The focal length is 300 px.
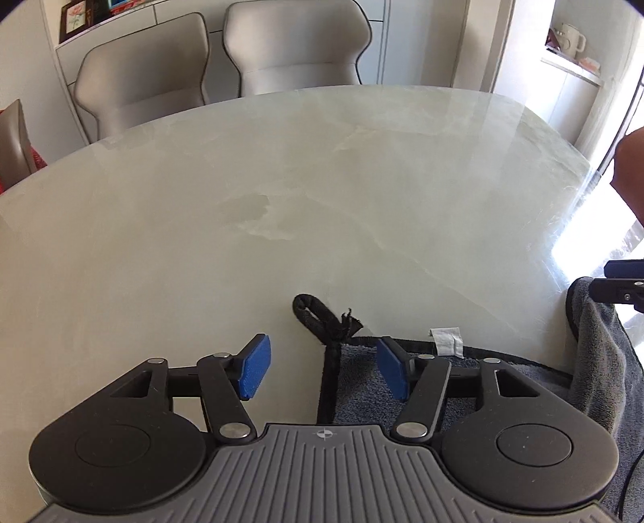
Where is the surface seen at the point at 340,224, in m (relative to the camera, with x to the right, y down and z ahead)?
(0.013, -0.035, 0.229)

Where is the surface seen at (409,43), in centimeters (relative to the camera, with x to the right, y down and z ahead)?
(35.9, -94.7, 95.9)

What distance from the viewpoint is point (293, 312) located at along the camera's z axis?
0.608 ft

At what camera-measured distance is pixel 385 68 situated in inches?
41.42

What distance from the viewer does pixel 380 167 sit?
273mm

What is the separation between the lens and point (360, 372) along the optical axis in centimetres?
15.9

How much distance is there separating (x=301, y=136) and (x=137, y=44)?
789 mm

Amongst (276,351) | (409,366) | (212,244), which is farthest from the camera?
(212,244)

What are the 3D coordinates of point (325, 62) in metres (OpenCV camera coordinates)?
(0.008, -0.674, 0.811)

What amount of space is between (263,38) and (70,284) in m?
0.868

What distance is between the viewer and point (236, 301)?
18.9cm

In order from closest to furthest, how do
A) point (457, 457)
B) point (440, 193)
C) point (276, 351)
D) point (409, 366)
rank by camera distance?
point (457, 457)
point (409, 366)
point (276, 351)
point (440, 193)

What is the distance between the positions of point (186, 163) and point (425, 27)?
1.232 metres

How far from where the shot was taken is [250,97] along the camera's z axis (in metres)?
0.375

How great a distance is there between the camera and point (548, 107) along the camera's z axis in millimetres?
1220

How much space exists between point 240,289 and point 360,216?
108 mm

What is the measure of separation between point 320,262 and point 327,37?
0.902m

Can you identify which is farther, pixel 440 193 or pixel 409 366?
pixel 440 193

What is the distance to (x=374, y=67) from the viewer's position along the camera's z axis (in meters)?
1.041

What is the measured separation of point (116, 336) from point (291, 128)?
0.275 meters

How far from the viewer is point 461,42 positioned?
96.1 centimetres

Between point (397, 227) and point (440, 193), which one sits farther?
point (440, 193)

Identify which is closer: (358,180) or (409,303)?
(409,303)
